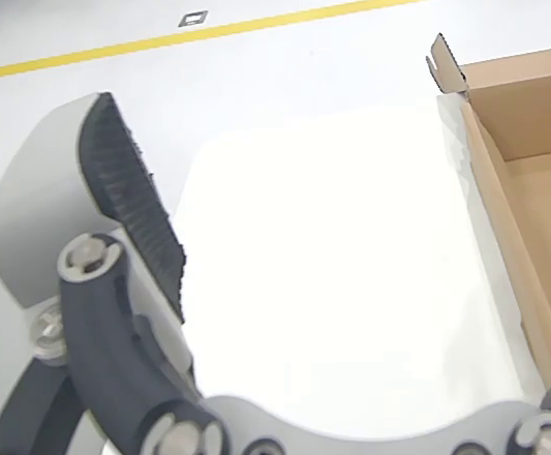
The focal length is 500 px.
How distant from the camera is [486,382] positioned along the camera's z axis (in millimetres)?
294

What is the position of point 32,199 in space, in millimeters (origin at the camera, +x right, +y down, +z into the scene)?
(-41, -5, 93)

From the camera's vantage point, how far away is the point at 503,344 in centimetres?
30.3

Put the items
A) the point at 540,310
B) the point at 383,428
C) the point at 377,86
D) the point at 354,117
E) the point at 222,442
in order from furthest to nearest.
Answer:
1. the point at 377,86
2. the point at 354,117
3. the point at 383,428
4. the point at 540,310
5. the point at 222,442

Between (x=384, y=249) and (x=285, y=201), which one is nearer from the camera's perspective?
(x=384, y=249)

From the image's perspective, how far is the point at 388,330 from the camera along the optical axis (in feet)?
1.090

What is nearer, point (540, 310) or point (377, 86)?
point (540, 310)

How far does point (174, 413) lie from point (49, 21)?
10.204 ft

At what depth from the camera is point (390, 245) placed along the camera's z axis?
369 mm

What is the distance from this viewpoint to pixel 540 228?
0.331 metres

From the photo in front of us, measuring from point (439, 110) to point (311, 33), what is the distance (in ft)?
5.258

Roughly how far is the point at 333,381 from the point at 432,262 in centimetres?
10.3

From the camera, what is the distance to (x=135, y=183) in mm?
111

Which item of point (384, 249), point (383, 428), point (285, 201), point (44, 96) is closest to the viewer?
point (383, 428)

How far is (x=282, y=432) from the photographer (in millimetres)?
70

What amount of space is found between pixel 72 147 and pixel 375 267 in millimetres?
291

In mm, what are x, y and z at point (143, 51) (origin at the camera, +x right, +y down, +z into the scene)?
(-586, -764, 2176)

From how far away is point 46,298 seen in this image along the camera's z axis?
9.6 cm

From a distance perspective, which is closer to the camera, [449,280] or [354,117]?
[449,280]

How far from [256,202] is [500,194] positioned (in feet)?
0.706

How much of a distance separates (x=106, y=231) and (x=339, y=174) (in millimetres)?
343

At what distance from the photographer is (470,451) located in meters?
0.065

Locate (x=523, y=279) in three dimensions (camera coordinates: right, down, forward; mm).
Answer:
(127, 29, 248)
